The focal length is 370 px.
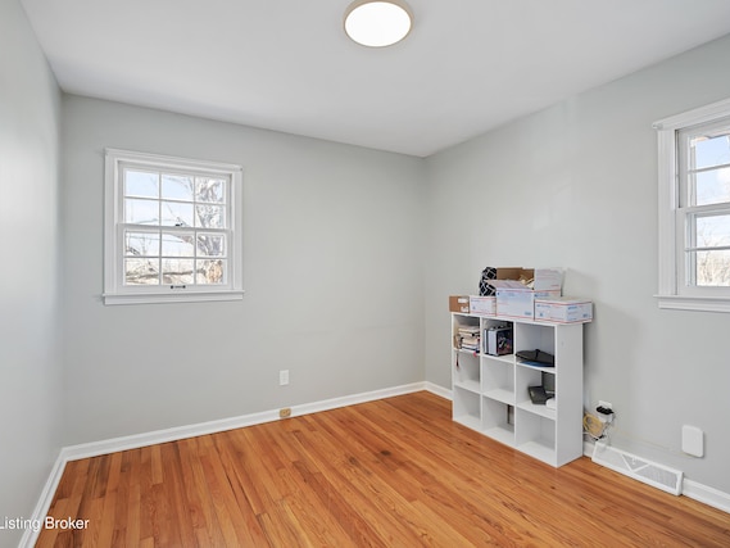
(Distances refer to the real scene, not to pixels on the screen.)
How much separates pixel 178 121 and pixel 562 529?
3694 mm

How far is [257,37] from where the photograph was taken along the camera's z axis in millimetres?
2018

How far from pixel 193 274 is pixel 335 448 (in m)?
1.79

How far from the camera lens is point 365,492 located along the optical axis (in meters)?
2.22

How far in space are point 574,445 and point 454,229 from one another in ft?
6.98

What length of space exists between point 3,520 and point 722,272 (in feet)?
12.1

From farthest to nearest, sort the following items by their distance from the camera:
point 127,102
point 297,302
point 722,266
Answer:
point 297,302
point 127,102
point 722,266

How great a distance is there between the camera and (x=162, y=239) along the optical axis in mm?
2896

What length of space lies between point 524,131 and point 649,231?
1.29 metres

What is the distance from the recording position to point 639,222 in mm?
2428

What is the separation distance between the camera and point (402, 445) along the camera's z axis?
2807 millimetres

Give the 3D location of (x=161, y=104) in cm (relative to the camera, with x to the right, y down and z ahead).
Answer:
(-155, -129, 277)

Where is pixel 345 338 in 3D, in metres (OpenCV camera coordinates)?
(-0.20, 0.64, 3.70)

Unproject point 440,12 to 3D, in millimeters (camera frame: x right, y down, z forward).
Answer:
(372, -1296, 1843)

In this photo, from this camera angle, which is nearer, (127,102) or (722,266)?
(722,266)

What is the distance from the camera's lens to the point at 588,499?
84.8 inches

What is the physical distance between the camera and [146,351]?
9.15ft

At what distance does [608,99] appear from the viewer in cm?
258

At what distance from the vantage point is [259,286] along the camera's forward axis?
325 cm

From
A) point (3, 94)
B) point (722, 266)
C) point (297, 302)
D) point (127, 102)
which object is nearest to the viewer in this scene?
point (3, 94)

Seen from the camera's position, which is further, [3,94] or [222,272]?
[222,272]

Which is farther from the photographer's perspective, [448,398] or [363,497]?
[448,398]

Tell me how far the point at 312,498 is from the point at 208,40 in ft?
8.76
